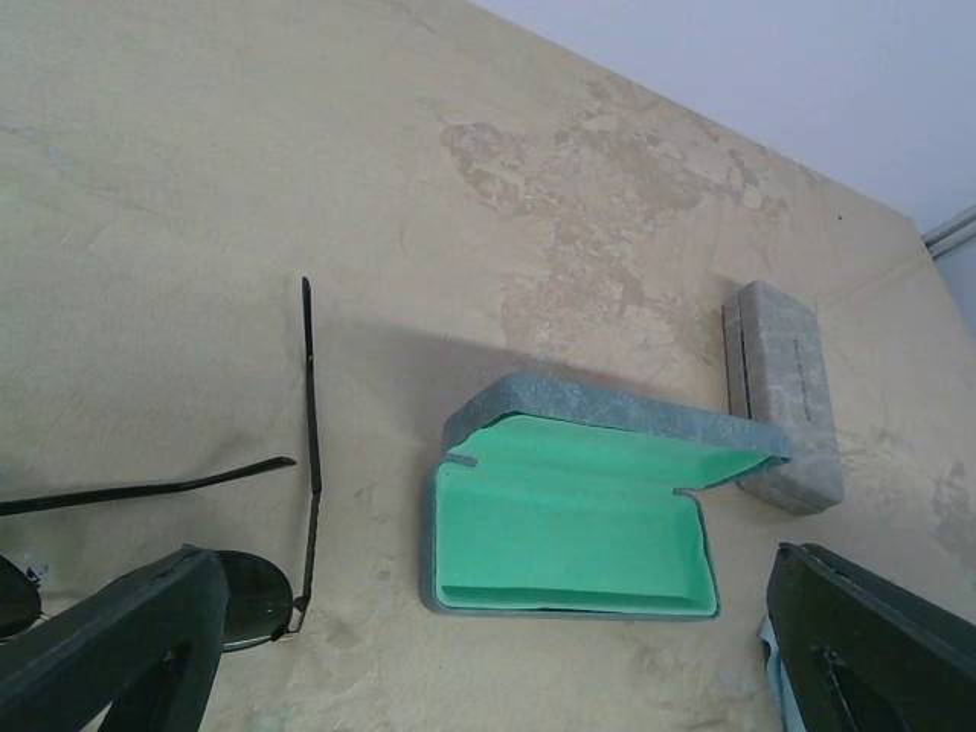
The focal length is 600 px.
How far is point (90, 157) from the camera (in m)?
0.274
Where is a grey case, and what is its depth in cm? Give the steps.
Pixel: (773, 351)
Endpoints: (766, 284), (795, 513)
Size in pixels = sqrt((795 - 766)^2 + (513 - 284)^2) = 231 px
Physical size ≈ 16.5 cm
Depth = focal length * physical size / size in pixels = 600 * 16.5 / 231 = 42.9 cm
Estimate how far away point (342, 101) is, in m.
0.368
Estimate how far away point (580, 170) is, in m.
0.456
